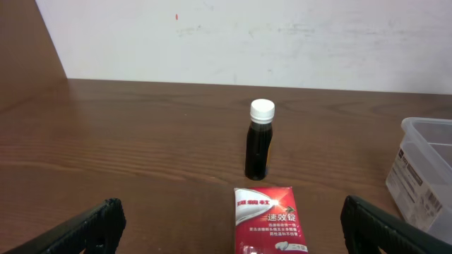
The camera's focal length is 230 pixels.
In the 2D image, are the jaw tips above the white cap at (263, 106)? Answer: no
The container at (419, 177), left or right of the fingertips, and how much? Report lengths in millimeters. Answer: right: 201 mm
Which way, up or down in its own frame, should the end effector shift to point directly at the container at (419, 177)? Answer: down
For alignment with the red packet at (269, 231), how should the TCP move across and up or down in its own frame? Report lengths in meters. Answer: right: 0.041 m, down: 0.118 m
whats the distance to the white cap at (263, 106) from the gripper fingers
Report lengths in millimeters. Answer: 199 mm
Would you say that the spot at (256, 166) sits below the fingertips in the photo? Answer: no
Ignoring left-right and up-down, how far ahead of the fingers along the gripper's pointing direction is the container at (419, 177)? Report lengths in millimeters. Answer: 120 mm
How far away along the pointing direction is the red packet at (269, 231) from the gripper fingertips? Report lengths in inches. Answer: 3.4 in
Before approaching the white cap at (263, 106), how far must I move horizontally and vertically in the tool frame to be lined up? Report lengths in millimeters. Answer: right: 43 mm, down: 28 mm
